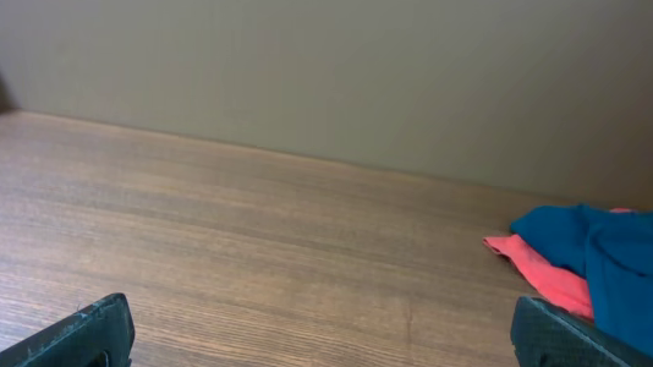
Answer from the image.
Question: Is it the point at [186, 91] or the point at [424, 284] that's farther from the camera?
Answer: That's the point at [186, 91].

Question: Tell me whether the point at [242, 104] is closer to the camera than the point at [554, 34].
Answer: No.

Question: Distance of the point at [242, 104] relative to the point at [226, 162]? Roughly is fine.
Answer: Close to 9cm.

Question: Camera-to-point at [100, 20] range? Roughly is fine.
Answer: It's 56cm away.

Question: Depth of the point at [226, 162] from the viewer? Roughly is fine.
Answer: Looks like 58cm.

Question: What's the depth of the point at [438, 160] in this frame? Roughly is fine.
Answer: Close to 61cm.

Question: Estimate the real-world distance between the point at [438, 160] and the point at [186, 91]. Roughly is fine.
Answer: approx 40cm

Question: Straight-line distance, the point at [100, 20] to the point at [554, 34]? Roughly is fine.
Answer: ~63cm

